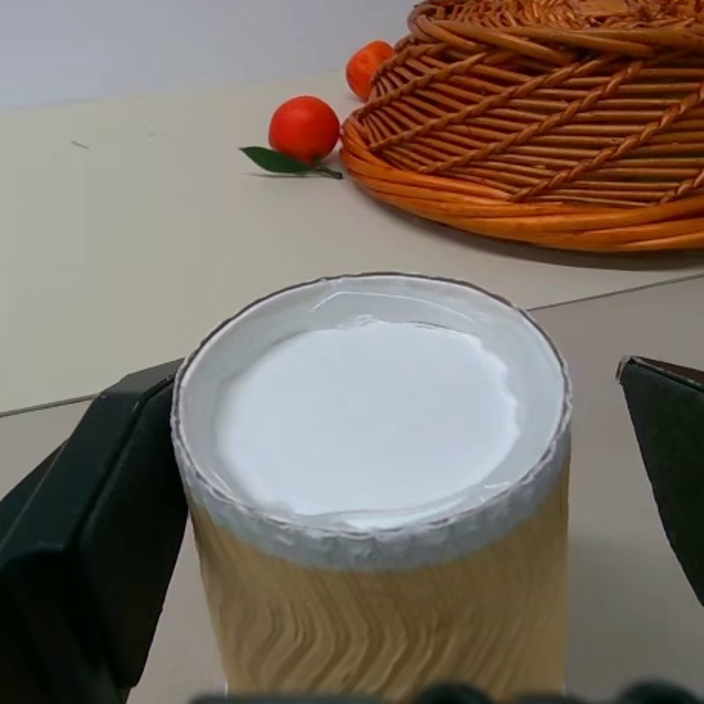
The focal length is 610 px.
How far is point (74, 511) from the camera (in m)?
0.060
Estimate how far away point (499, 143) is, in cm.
26.3
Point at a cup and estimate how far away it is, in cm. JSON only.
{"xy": [369, 424], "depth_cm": 7.8}
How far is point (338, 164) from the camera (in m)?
0.365
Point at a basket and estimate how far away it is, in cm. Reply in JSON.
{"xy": [620, 114], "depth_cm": 24.7}
